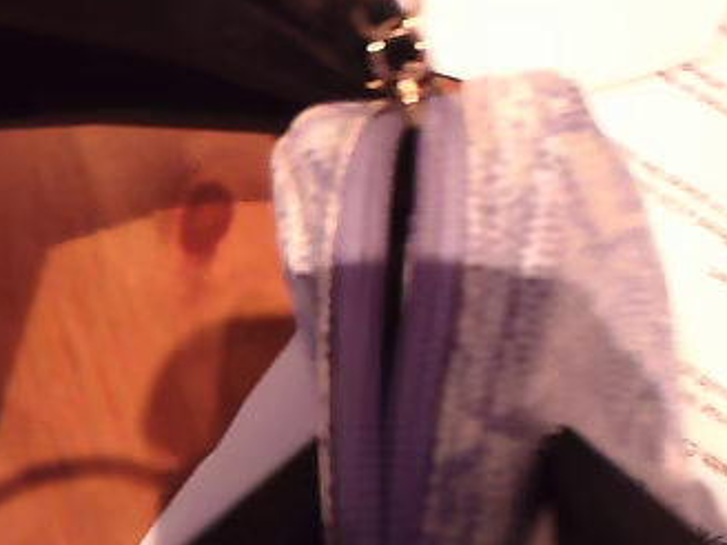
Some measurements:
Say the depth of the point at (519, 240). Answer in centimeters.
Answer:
approx. 11.6 cm
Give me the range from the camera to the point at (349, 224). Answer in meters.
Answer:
approx. 0.117 m
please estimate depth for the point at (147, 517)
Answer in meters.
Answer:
approx. 0.201 m
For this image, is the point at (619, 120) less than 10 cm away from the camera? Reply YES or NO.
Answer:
NO
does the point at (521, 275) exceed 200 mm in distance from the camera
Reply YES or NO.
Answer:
NO
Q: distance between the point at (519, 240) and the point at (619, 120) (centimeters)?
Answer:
approx. 10.9 cm
